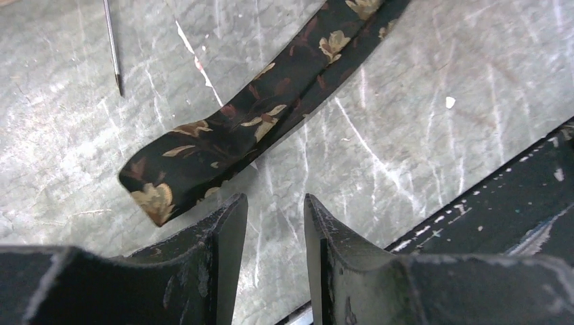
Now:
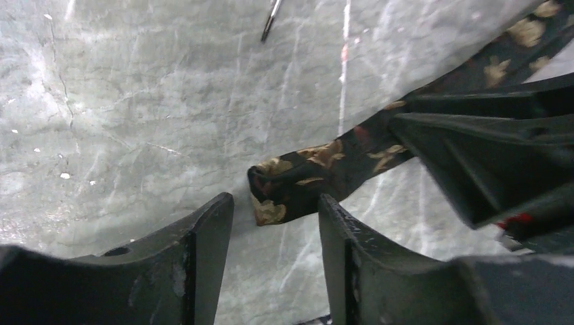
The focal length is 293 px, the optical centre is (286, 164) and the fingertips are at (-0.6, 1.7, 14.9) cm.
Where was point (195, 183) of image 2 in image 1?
[126, 227]
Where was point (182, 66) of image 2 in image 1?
[70, 146]
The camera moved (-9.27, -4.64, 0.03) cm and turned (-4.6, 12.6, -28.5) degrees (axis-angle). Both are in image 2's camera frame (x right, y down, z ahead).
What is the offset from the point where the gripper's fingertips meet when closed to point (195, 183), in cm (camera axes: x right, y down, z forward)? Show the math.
Same point in image 1: (126, 227)
Lens distortion: small
With the camera's turn undone = (126, 227) rotated by (4.6, -12.6, 28.5) degrees = (25, 97)
Disparity in x = 25 - 195 = -170 px
Pixels from centre = 25 - 286 = -261 px
Depth = (focal length * move right - pixels from centre * move ahead) / disparity = (293 * (-9.27) - (-261) * 0.03) / (-170) = (-2716.11 - (-7.83)) / (-170) = -2708.28 / (-170) = 15.9 cm
Right of the camera = (x - centre x) * depth / focal length = (195 - 286) * 15.9 / 293 = -4.9 cm
Down from the camera = (y - centre y) * depth / focal length = (183 - 164) * 15.9 / 293 = 1.0 cm
Offset = (right, down, depth) - fingertips = (-4.9, 1.0, 15.9) - (-0.6, 1.7, 14.9) = (-4.3, -0.7, 1.0) cm
Between the fingers? maybe
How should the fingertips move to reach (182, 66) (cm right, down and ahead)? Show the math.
Same point in image 1: (70, 146)
Lens distortion: small
With the camera's turn undone = (70, 146) rotated by (4.6, -12.6, 28.5) degrees = (-2, -28)
Disparity in x = -2 - 182 = -184 px
Pixels from centre = -2 - 286 = -288 px
Depth = (focal length * move right - pixels from centre * move ahead) / disparity = (293 * (-9.27) - (-288) * 0.03) / (-184) = (-2716.11 - (-8.64)) / (-184) = -2707.47 / (-184) = 14.7 cm
Right of the camera = (x - centre x) * depth / focal length = (182 - 286) * 14.7 / 293 = -5.2 cm
Down from the camera = (y - centre y) * depth / focal length = (66 - 164) * 14.7 / 293 = -4.9 cm
Offset = (right, down, depth) - fingertips = (-5.2, -4.9, 14.7) - (-0.6, 1.7, 14.9) = (-4.6, -6.6, -0.2) cm
Between the fingers? no
